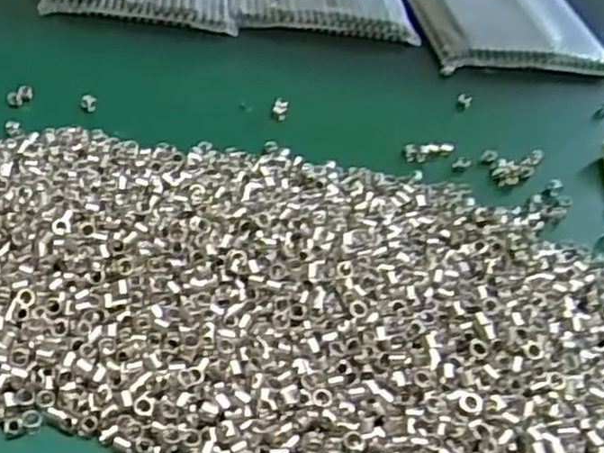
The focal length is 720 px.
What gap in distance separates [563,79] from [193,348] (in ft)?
1.806

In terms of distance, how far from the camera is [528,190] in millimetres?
606

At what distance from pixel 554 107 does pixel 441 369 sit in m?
0.388

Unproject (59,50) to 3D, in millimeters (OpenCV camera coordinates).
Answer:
(-218, -159, 629)

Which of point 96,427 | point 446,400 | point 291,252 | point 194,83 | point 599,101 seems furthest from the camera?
point 599,101

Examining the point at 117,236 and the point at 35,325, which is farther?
the point at 117,236

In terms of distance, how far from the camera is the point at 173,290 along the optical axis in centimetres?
40.9

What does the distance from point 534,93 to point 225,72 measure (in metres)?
0.301

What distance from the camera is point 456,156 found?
622 mm

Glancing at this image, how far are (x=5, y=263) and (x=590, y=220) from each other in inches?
17.30

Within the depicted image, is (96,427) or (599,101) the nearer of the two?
(96,427)

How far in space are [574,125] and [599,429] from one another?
344 millimetres

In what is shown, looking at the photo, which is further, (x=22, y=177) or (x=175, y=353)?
(x=22, y=177)

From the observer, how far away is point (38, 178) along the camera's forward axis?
456mm

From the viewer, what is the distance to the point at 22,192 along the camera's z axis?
1.459 ft

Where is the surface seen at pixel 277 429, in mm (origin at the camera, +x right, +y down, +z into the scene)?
(-13, 106, 373)

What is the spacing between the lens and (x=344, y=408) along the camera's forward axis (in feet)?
1.271

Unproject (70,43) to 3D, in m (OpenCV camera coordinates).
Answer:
(-0.212, -0.168, 0.643)

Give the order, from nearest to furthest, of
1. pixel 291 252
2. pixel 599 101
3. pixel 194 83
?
1. pixel 291 252
2. pixel 194 83
3. pixel 599 101

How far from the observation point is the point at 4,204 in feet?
1.426

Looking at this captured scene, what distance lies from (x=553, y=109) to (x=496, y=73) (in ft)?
0.243

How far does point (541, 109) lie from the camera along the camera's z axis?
2.333 ft

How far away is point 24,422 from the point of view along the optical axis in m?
0.344
